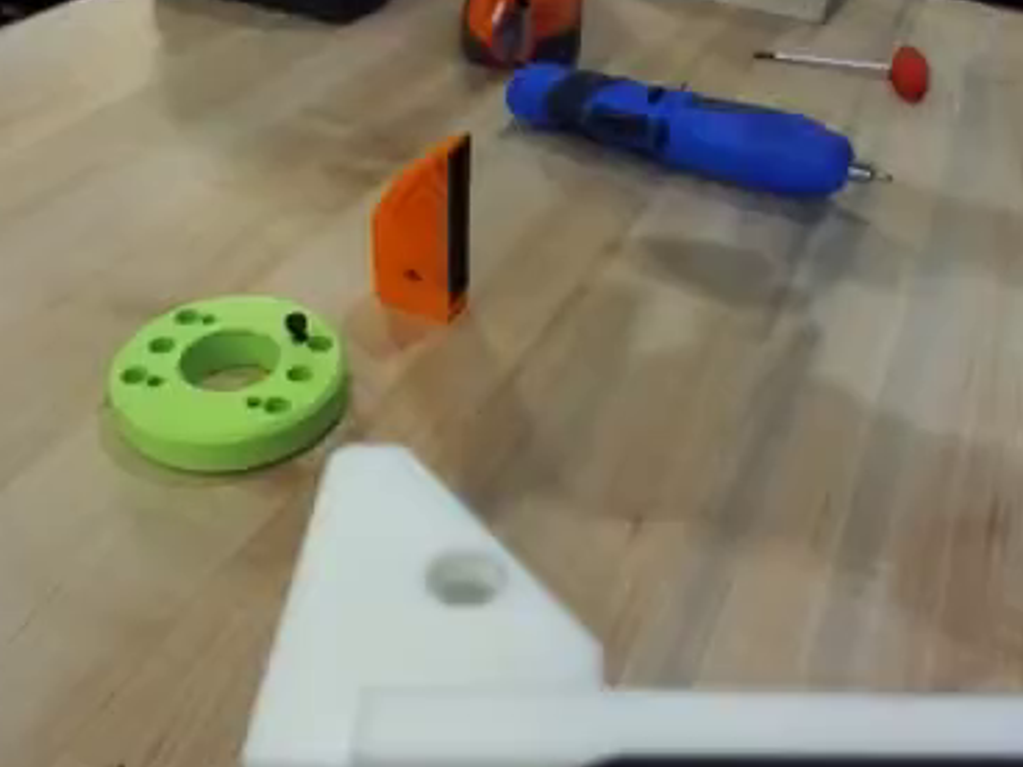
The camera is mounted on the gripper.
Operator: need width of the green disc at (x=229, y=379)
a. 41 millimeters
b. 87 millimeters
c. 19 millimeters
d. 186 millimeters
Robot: b
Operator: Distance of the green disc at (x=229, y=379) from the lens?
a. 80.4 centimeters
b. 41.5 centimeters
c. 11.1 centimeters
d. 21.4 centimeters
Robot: b
